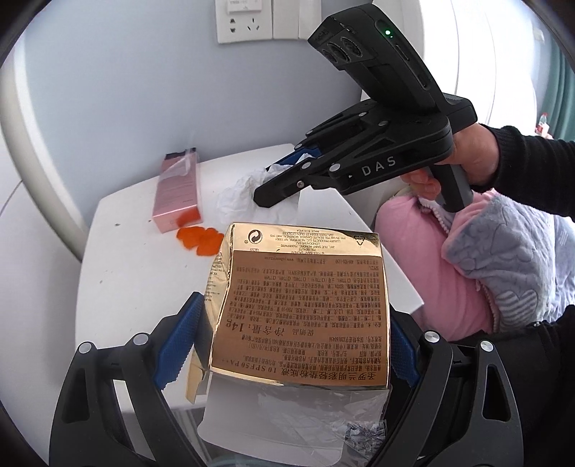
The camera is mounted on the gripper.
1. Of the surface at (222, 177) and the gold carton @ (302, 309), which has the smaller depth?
the gold carton @ (302, 309)
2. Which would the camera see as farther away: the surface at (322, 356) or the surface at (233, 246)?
the surface at (233, 246)
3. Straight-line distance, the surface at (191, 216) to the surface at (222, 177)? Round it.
9 cm
